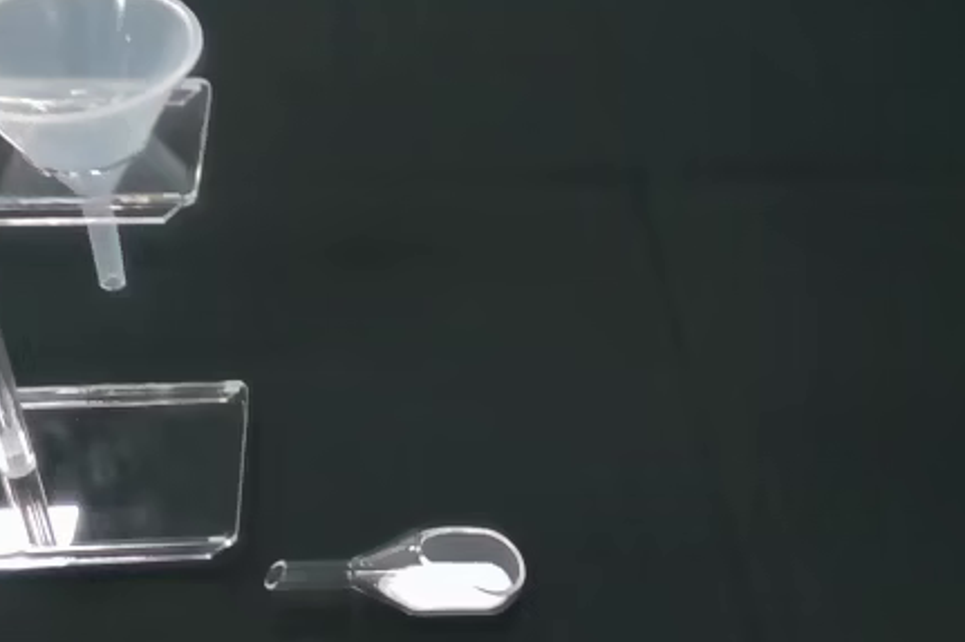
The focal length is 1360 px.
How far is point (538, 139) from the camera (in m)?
0.82
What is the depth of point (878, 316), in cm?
70.6
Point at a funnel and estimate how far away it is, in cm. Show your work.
Pixel: (70, 61)
Edge pixels: (28, 158), (195, 19)
Apparent size = sqrt((195 - 28)**2 + (158 - 19)**2) = 217 px
True size ~ 7.5 cm
Distance from the camera = focal length * true size / apparent size = 1360 * 7.5 / 217 = 47.0 cm
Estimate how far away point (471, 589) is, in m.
0.56
